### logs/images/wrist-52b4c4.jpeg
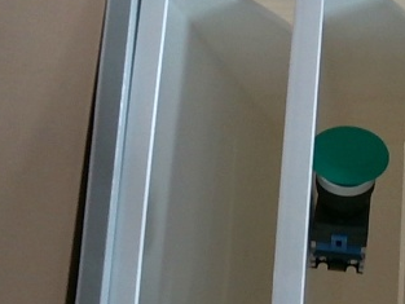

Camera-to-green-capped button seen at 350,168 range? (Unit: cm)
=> Approximately 22.6 centimetres
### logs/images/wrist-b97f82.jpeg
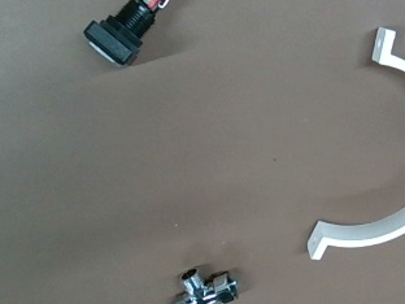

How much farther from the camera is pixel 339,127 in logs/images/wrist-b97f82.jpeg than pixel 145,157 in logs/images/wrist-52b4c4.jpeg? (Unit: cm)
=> 17.9 centimetres
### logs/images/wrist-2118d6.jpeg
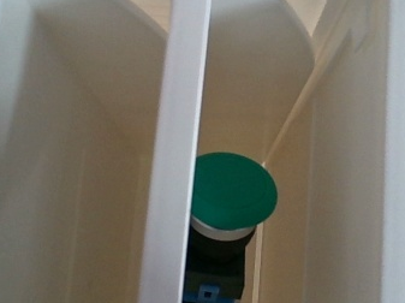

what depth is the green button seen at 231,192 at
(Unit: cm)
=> Approximately 17.5 centimetres
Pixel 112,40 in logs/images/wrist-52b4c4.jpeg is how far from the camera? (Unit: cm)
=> Approximately 22.5 centimetres
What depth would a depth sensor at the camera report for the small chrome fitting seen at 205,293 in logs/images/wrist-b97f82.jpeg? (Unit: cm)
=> Approximately 43.4 centimetres
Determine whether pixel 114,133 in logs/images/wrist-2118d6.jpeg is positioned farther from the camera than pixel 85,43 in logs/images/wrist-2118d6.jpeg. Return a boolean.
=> True
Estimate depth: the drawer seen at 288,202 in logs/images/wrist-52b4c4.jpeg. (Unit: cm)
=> Approximately 19.1 centimetres
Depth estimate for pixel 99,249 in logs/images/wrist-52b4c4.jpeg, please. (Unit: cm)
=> Approximately 20.8 centimetres
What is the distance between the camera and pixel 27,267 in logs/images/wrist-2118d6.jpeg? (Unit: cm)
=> Approximately 19.0 centimetres
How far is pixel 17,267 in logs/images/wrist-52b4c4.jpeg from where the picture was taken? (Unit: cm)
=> Approximately 18.1 centimetres
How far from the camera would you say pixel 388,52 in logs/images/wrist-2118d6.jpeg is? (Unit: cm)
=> Approximately 14.3 centimetres
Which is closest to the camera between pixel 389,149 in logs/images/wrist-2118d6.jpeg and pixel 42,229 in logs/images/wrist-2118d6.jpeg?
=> Pixel 389,149 in logs/images/wrist-2118d6.jpeg
